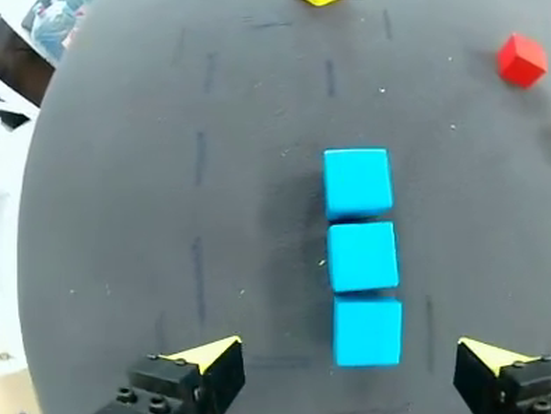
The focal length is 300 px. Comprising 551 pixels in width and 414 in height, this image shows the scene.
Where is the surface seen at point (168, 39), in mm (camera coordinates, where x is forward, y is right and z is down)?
(213, -100, -142)

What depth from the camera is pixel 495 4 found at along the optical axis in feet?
0.606

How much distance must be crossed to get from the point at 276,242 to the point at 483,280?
12.7 cm

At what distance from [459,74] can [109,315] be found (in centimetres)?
30.1

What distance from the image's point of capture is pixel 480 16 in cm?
18.2

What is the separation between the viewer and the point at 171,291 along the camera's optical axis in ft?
0.549

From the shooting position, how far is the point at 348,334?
0.120 metres

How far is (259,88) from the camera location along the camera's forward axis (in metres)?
0.187

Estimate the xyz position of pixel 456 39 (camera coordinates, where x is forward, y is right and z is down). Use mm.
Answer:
(178, 135, -143)

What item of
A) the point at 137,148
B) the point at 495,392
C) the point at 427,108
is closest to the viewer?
the point at 495,392

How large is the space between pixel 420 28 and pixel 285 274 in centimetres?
21.1

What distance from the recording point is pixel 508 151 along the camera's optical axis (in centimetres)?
15.4

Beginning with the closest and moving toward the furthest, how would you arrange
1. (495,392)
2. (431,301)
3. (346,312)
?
(495,392) < (346,312) < (431,301)

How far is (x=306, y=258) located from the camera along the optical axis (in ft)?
0.523

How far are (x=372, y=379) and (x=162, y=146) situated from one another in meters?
0.196

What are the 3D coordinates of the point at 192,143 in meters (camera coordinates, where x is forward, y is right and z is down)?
(0.185, -0.056, -0.041)

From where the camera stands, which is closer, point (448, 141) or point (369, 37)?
point (448, 141)

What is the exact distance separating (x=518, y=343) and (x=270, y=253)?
171 millimetres

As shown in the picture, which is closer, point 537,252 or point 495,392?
point 495,392

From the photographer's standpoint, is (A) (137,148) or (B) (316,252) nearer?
(B) (316,252)

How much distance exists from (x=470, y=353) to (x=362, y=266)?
0.206 ft

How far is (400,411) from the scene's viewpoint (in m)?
0.132

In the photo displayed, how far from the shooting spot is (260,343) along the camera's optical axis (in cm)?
15.4
